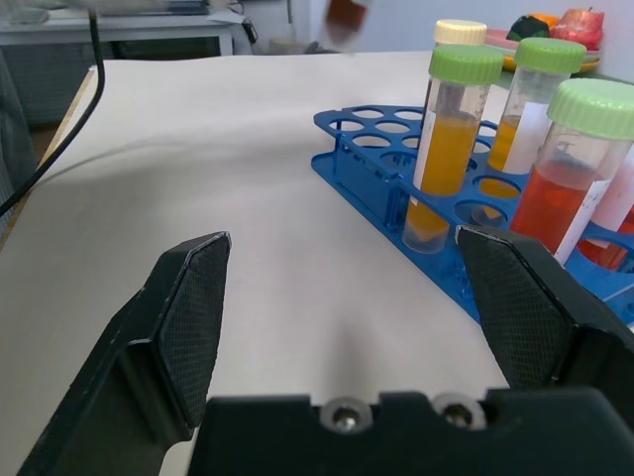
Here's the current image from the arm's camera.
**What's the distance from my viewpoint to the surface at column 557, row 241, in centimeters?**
about 16.3 centimetres

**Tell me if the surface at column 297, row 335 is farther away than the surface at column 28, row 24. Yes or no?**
no

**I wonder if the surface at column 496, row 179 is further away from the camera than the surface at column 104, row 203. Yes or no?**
no

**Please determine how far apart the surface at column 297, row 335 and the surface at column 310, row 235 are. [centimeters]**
about 8.3 centimetres

